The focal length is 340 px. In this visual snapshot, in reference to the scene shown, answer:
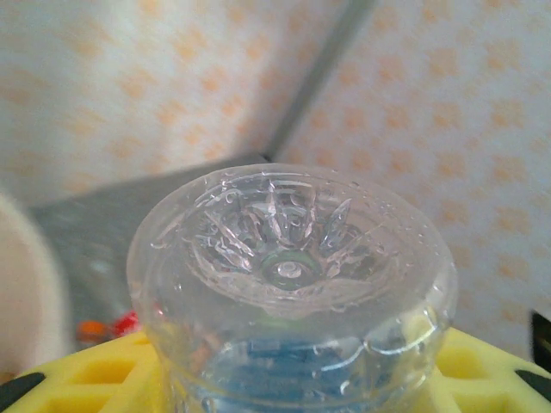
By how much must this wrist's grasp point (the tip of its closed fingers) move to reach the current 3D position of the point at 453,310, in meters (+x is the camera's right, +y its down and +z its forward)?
(0.371, 0.176, 0.594)

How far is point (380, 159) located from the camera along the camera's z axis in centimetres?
73.4

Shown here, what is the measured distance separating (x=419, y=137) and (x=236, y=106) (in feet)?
1.218

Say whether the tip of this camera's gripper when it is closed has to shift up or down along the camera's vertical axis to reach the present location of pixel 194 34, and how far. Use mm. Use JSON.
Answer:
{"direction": "up", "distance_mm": 285}

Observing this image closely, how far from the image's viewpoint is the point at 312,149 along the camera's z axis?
2.766 feet

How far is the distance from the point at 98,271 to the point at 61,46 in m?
0.312

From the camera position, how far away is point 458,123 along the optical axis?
0.614 m

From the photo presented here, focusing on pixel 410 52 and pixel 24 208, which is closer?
pixel 24 208

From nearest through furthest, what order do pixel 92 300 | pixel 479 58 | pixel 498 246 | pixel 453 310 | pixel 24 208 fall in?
pixel 92 300 < pixel 24 208 < pixel 479 58 < pixel 498 246 < pixel 453 310

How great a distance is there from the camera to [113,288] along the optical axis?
0.508m

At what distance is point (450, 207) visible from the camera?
26.19 inches

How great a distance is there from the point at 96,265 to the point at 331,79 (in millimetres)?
598

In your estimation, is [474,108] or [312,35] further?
[312,35]

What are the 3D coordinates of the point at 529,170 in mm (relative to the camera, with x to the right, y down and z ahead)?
(434, -61, 564)

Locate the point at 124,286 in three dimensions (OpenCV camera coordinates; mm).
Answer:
(-226, 121, 518)

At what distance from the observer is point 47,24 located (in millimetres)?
357

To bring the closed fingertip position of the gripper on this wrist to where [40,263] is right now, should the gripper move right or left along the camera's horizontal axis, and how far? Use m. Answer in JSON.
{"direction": "left", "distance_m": 0.144}

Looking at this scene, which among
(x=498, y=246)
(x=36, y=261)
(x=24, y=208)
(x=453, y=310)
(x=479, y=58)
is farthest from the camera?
(x=453, y=310)

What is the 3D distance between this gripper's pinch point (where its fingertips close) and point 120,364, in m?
0.041

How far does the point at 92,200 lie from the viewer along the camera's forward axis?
0.587m

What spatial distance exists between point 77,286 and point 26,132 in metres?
0.222

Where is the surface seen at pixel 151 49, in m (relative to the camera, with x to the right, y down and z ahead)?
(-0.164, -0.217, 0.462)

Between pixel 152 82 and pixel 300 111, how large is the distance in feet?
1.304

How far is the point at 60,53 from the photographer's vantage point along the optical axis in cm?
38.7

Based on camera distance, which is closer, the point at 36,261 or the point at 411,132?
the point at 36,261

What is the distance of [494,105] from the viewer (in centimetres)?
57.0

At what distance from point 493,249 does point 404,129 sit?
0.941 ft
